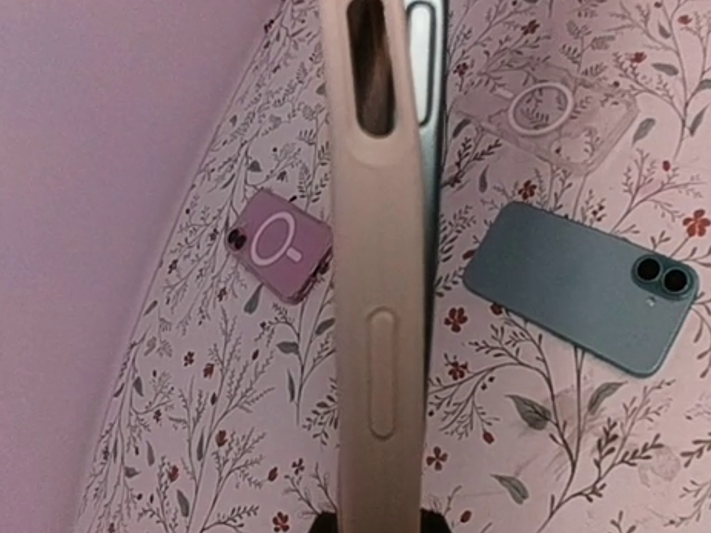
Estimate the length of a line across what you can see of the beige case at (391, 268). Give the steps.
Actual span: about 1.1 cm
Edges: (336, 271), (423, 267)
Span in pixels = sqrt((423 - 336)^2 + (271 - 267)^2) = 87 px
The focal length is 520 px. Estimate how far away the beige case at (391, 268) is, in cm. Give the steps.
Depth = focal length * actual span / span in pixels = 520 * 1.1 / 87 = 6.6 cm
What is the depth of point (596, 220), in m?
0.318
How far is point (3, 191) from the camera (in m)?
0.486
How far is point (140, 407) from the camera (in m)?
0.516
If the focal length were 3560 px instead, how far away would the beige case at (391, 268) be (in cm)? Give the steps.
Depth = focal length * actual span / span in pixels = 3560 * 1.1 / 87 = 45.0 cm
